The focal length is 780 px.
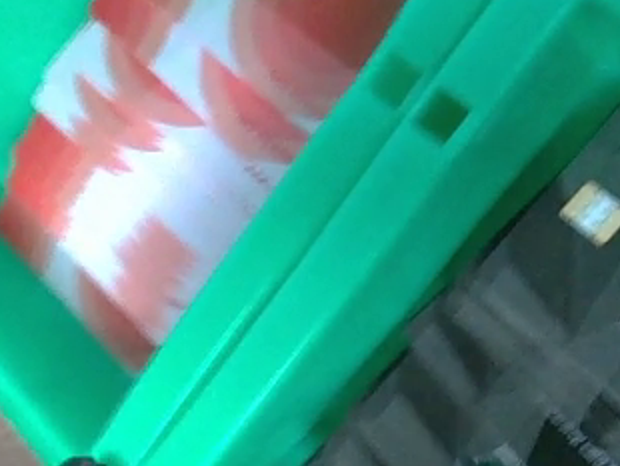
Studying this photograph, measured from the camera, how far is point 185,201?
0.204 metres

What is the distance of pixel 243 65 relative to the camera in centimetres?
19.4

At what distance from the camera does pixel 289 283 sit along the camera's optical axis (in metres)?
0.128

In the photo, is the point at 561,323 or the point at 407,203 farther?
the point at 561,323

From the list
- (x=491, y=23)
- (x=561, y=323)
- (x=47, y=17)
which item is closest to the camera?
(x=491, y=23)

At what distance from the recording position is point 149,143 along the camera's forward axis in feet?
0.676

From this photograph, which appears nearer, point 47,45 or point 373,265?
point 373,265

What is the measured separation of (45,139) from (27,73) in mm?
19

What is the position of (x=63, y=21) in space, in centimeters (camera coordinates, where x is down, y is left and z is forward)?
(-5.8, 6.7, 20.8)

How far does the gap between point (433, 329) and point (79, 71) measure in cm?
11.8

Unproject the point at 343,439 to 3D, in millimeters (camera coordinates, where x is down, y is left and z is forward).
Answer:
(50, -8, 192)

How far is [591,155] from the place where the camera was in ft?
0.545

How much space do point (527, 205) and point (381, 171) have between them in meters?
0.064

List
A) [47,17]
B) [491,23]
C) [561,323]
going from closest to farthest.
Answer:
1. [491,23]
2. [561,323]
3. [47,17]

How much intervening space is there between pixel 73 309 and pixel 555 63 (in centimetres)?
15.5

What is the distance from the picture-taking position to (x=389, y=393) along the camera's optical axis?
187 mm

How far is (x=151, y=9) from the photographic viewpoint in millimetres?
201

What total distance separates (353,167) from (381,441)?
9.0 centimetres

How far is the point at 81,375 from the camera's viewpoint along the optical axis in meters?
0.212

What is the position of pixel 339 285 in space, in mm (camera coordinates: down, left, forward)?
(8, -4, 124)

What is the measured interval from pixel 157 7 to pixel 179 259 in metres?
0.066

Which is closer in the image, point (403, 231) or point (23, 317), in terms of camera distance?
point (403, 231)

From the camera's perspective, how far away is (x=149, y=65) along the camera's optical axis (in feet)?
0.663
